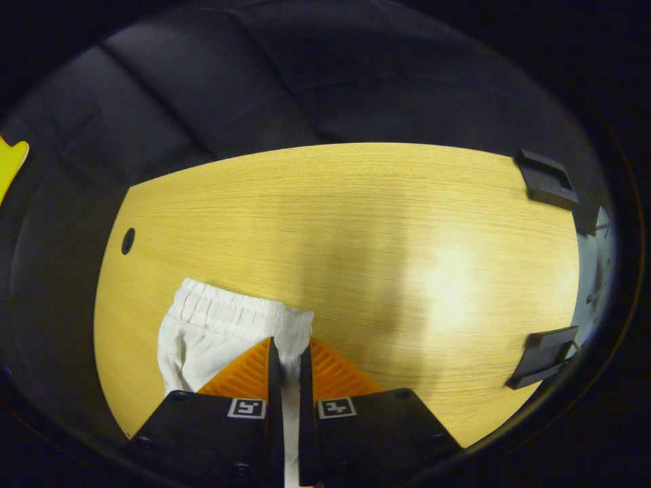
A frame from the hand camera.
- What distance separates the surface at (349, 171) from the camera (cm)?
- about 18.3 centimetres
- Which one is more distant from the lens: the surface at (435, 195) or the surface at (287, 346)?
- the surface at (435, 195)
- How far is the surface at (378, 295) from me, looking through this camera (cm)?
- about 14.2 centimetres
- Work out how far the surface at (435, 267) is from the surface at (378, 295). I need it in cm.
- about 4.7 centimetres
